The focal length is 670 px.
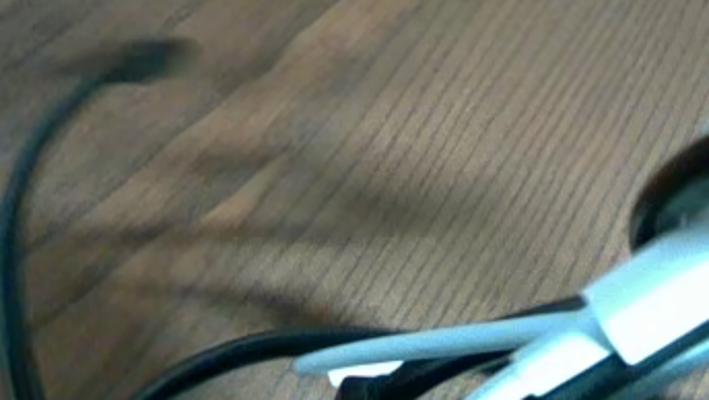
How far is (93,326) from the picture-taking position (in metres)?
0.15

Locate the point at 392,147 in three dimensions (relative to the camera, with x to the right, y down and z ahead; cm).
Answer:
(1.1, -1.5, 19.0)

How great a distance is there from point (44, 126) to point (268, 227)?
6.0 cm

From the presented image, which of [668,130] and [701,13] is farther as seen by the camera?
[701,13]

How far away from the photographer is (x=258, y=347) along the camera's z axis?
0.16m

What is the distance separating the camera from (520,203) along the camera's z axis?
19.5 centimetres

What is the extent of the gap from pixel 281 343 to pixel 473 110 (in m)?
0.09

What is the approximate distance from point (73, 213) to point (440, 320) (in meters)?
0.10

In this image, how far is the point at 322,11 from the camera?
0.20 m

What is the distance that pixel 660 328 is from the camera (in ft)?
0.25

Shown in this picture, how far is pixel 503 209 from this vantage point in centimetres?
19.3

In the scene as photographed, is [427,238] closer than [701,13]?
Yes

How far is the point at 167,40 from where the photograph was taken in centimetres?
18.2

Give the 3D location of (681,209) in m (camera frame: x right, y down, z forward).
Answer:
(0.041, 0.001, 0.082)

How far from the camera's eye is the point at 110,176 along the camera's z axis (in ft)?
0.54

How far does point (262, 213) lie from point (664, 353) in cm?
11.5

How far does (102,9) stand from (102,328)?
85 mm

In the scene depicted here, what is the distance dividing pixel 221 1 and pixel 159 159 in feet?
0.17

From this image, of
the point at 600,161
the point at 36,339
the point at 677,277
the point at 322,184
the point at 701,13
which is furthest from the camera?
the point at 701,13

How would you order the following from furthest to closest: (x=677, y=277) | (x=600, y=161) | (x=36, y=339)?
1. (x=600, y=161)
2. (x=36, y=339)
3. (x=677, y=277)

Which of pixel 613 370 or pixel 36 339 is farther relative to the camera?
pixel 36 339

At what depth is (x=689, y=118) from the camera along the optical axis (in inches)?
8.88

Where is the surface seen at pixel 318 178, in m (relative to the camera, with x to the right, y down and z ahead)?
(-0.010, -0.006, 0.180)
